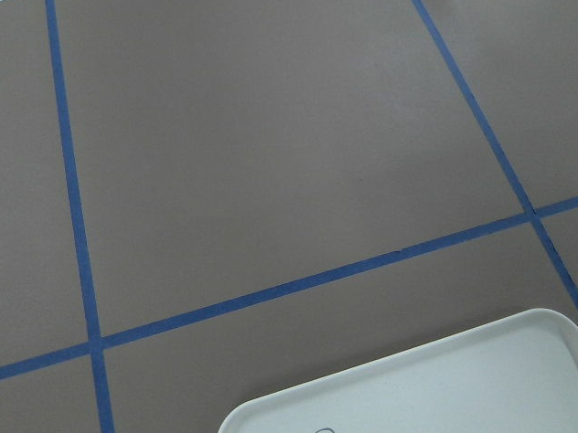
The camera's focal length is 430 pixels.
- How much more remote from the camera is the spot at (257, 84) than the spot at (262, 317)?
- 3.3 inches, approximately.
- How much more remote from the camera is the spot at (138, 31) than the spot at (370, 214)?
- 2.7 inches, approximately.
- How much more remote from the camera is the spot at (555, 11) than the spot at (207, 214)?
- 3.9 inches, approximately.
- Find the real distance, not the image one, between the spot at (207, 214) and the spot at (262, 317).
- I get 4.2 inches.
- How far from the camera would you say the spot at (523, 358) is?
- It's about 13.7 inches away.
